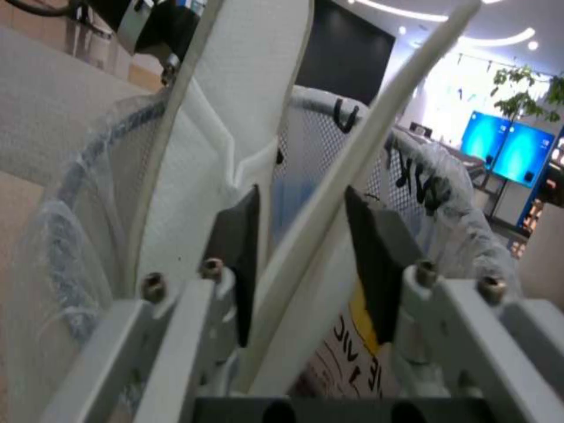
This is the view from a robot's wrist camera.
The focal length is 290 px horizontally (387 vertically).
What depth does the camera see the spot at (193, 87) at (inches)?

~7.4 inches

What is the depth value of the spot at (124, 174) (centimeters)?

~18.6 centimeters

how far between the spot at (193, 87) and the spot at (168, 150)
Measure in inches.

~1.4 inches

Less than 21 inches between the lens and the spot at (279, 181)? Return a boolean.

true

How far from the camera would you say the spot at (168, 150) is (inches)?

~7.4 inches

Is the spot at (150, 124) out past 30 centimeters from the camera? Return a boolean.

false

